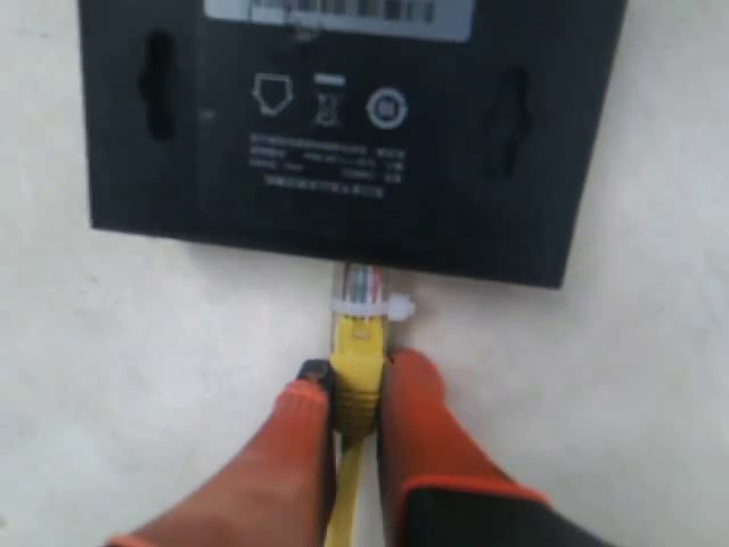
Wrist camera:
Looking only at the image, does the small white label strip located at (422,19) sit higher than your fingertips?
yes
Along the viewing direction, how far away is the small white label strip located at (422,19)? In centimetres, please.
8.9 cm
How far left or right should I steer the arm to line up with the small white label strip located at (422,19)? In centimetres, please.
right: 1.0 cm
